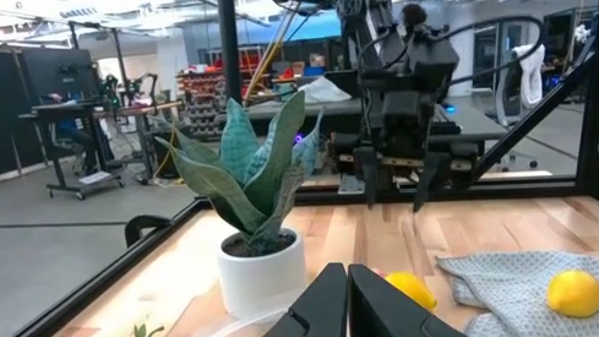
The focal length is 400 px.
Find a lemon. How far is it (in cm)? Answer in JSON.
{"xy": [573, 297], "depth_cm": 35.1}
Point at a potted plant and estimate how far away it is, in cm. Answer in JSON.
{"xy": [248, 177], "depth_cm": 40.0}
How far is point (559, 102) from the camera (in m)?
0.647
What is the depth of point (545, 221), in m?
0.587
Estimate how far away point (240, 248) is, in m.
0.436
